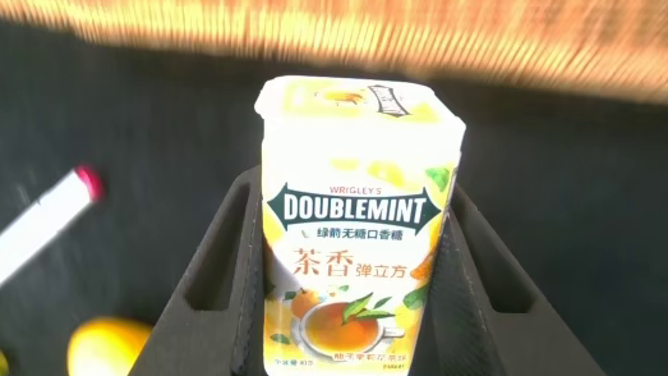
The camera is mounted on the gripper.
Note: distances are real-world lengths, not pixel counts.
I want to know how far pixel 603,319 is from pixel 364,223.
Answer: 232 mm
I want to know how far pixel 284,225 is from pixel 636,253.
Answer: 239 mm
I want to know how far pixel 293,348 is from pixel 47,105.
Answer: 235 mm
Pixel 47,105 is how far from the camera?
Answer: 244 mm
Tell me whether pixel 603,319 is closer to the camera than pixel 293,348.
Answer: No
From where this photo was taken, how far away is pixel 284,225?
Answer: 89 mm
